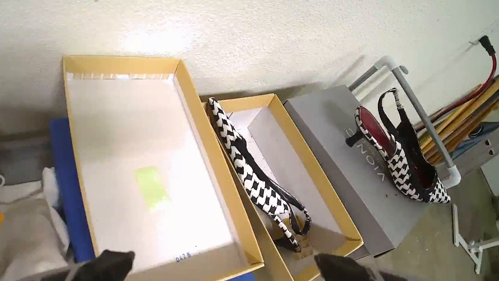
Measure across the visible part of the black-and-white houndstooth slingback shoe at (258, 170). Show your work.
Actual size ~ 23.5 cm
Opposite edges: (214, 98), (296, 233)
Apparent size = sqrt((296 - 214)**2 + (233 - 98)**2) = 158 px
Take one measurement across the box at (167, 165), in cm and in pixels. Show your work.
Actual size ~ 15.7 cm
Opposite edges: (81, 189), (221, 151)
Apparent size = sqrt((221 - 81)**2 + (189 - 151)**2) = 145 px
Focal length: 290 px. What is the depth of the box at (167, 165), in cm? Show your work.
Depth = focal length * actual size / apparent size = 290 * 15.7 / 145 = 31.4 cm
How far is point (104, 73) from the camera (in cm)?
34.1
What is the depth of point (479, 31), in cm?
62.9
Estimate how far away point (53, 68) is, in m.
0.31
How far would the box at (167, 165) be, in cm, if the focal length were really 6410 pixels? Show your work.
Depth = focal length * actual size / apparent size = 6410 * 15.7 / 145 = 694.0 cm
